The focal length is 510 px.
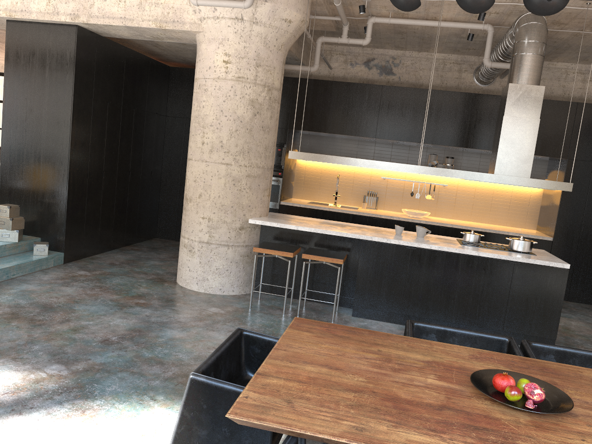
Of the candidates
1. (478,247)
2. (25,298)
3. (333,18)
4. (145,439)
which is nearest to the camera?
(145,439)

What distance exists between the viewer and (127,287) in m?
5.98

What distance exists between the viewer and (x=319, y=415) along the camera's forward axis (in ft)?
6.48

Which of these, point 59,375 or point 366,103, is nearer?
point 59,375

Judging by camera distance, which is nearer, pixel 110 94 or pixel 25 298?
pixel 25 298

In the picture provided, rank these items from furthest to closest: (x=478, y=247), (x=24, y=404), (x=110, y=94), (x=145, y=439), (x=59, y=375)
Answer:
(x=110, y=94), (x=478, y=247), (x=59, y=375), (x=24, y=404), (x=145, y=439)

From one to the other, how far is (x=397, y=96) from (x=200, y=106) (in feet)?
11.6

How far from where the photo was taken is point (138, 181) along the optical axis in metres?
8.32

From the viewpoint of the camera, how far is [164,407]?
338 centimetres

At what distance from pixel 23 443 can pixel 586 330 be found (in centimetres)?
627

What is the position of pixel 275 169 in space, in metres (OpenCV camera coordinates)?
(-0.35, -0.89, 8.67)

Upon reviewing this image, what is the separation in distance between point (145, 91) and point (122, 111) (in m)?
0.75

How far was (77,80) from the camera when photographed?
645 centimetres

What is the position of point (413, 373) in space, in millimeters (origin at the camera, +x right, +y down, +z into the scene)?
(568, 736, 2486)

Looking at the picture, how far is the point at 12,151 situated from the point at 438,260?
18.1ft

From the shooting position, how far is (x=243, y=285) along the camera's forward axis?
6244 millimetres

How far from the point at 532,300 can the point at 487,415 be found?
3.74 metres

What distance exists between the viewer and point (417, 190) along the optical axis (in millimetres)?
9237

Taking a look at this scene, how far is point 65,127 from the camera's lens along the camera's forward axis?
6472mm

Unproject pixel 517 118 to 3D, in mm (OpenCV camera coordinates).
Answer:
(2409, -1121, 5571)

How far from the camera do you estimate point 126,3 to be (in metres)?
6.01

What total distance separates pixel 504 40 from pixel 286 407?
230 inches
